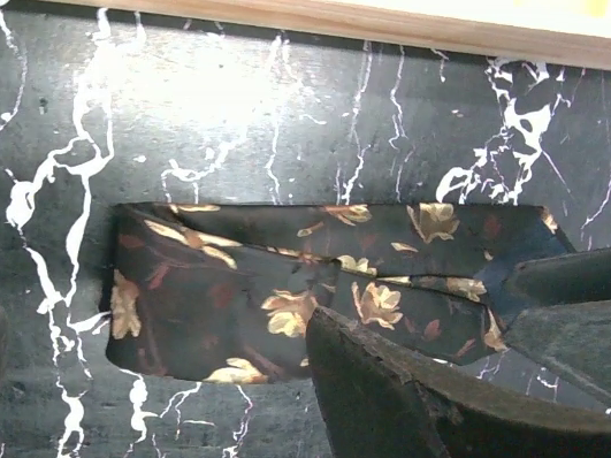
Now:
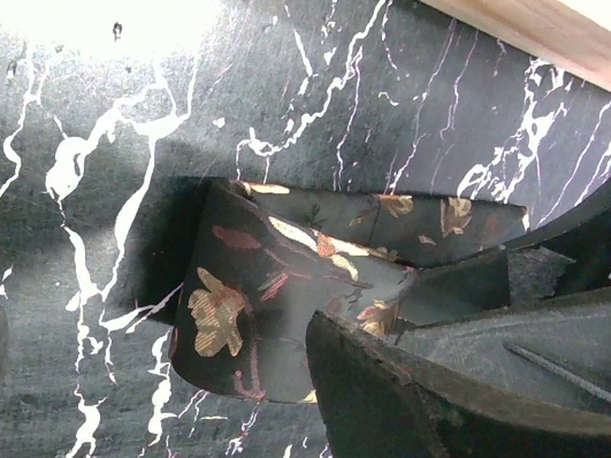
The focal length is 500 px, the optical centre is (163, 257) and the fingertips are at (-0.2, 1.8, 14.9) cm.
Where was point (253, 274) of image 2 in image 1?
[141, 267]
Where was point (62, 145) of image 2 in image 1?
[15, 188]
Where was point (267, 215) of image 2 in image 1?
[144, 219]
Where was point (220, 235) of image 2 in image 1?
[122, 241]
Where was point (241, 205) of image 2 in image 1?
[129, 215]
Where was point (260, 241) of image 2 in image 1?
[143, 240]
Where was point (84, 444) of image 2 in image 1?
[73, 432]
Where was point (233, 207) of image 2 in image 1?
[126, 218]
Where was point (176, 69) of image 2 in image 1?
[94, 123]
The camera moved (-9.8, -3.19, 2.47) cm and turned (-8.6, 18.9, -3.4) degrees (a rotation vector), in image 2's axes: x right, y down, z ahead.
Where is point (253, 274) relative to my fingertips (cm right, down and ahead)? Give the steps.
Match in image 1: (141, 267)
Lens distortion: small
Corrected for the turn = (141, 267) rotated by (8.6, -18.9, 3.4) degrees = (-33, 182)
Shift in x = -33 - 253 = -286 px
Pixels from centre = -33 - 163 = -196 px
Depth = (focal length × move right - pixels from centre × move ahead) / shift = (500 × (-9.8) - (-196) × 2.47) / (-286) = (-4900 - (-484.12)) / (-286) = -4415.88 / (-286) = 15.4 cm
Right of the camera = (x - centre x) × depth / focal length = (253 - 163) × 15.4 / 500 = 2.8 cm
Down from the camera = (y - centre y) × depth / focal length = (274 - 257) × 15.4 / 500 = 0.5 cm
From the fingertips = (right, down, depth) - fingertips = (2.8, 0.5, 15.4) - (-0.2, 1.8, 14.9) = (3.0, -1.3, 0.5) cm
Between the fingers? maybe
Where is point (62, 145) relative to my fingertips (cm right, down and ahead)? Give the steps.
Match in image 1: (15, 188)
Lens distortion: small
Corrected for the turn = (15, 188) rotated by (8.6, -18.9, 3.4) degrees = (-195, 72)
Shift in x = -195 - 62 = -257 px
Pixels from centre = -195 - 163 = -358 px
Depth = (focal length × move right - pixels from centre × move ahead) / shift = (500 × (-9.8) - (-358) × 2.47) / (-257) = (-4900 - (-884.26)) / (-257) = -4015.74 / (-257) = 15.6 cm
Right of the camera = (x - centre x) × depth / focal length = (62 - 163) × 15.6 / 500 = -3.2 cm
Down from the camera = (y - centre y) × depth / focal length = (145 - 257) × 15.6 / 500 = -3.5 cm
From the fingertips = (right, down, depth) - fingertips = (-3.2, -3.5, 15.6) - (-0.2, 1.8, 14.9) = (-3.0, -5.3, 0.7) cm
Between the fingers? no
